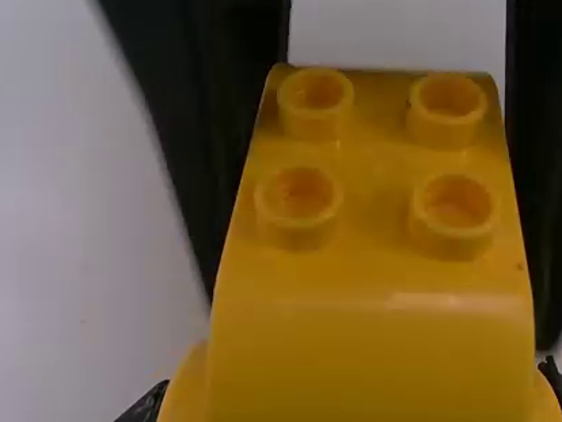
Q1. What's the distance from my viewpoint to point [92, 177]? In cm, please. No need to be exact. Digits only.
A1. 14

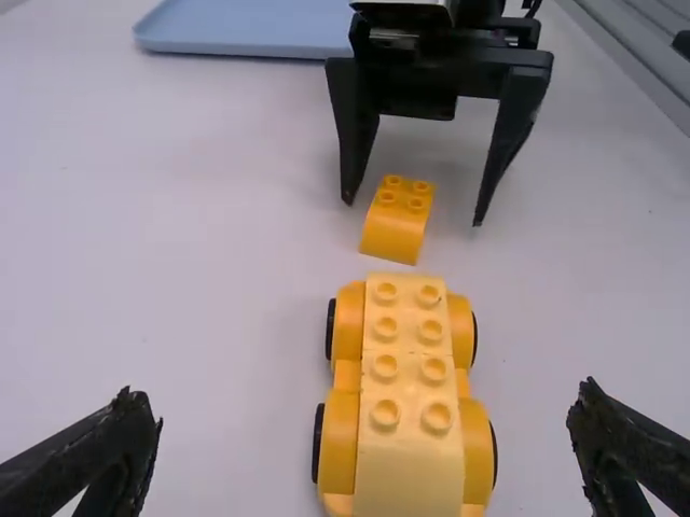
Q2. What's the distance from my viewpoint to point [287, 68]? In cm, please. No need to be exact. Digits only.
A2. 39

